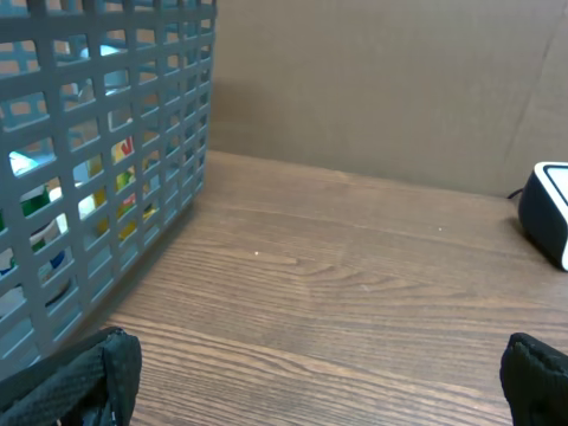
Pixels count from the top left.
Operator: Which of these is closer to the viewer: the point at 147,110 or the point at 433,137? Tell me briefly.
Robot: The point at 147,110 is nearer the lens.
Operator: For this image, is the camera closer to the point at 167,39 or not, when compared with the point at 438,115? (Y/N)
Robot: Y
Operator: Compute the norm of the vector from the point at 367,55 to the point at 438,115. Tell me briefly.
Robot: Close to 138mm.
